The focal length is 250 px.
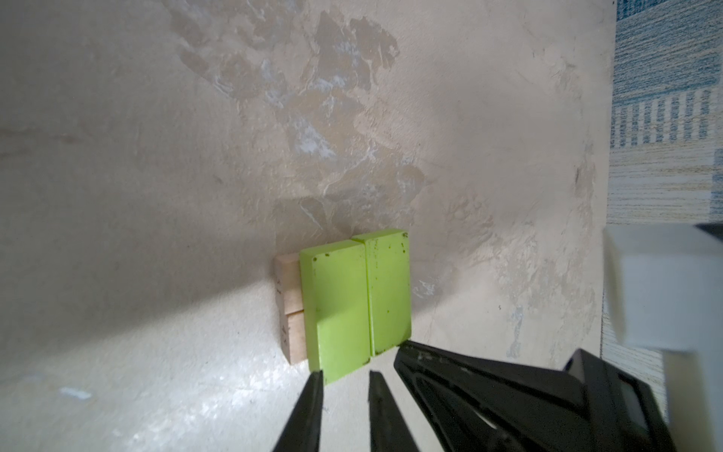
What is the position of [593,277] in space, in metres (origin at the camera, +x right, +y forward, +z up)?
(0.407, 0.418, -0.091)

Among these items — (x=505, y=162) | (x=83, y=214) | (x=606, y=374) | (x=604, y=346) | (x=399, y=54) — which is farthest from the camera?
(x=604, y=346)

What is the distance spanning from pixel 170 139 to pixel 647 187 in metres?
0.662

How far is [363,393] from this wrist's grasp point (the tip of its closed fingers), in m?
0.099

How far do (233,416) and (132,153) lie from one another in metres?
0.124

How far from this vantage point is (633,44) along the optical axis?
41.5cm

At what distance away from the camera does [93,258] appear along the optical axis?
3.81 inches

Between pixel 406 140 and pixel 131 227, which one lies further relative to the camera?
pixel 406 140

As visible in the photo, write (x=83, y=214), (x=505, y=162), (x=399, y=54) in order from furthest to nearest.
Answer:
(x=505, y=162) > (x=399, y=54) > (x=83, y=214)

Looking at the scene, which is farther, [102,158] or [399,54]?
[399,54]

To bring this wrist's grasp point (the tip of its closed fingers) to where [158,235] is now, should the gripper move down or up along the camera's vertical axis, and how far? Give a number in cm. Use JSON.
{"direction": "up", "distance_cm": 4.4}

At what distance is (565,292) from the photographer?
1.168ft

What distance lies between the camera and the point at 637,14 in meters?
0.408

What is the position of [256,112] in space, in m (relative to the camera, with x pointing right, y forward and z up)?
(-0.044, 0.124, 0.049)

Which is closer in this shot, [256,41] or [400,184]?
[256,41]

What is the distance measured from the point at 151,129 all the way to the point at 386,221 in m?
0.132

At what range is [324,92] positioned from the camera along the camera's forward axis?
0.466ft

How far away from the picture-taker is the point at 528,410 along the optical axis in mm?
103

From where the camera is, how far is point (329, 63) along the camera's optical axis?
14.3 centimetres

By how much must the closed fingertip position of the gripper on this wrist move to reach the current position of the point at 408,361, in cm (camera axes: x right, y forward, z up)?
(3.4, 4.6, -2.3)

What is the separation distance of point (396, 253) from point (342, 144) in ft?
0.221

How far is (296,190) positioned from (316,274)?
46 millimetres

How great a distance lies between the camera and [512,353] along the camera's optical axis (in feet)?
0.929

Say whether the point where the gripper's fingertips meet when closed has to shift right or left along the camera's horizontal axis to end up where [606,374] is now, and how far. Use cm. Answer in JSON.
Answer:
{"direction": "right", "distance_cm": 12.3}

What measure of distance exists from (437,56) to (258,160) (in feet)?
0.503

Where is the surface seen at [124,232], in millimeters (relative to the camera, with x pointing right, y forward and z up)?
(-89, 101, -5)

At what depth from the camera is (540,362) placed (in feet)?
1.064
